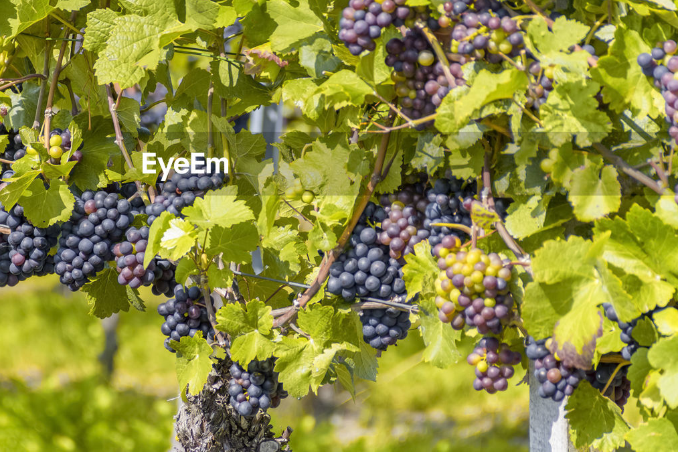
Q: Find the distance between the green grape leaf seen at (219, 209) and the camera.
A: Approx. 114.9 centimeters
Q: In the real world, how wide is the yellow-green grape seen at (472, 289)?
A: Approx. 7.6 centimeters
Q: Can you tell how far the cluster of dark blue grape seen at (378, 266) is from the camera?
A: Approx. 113.6 centimeters
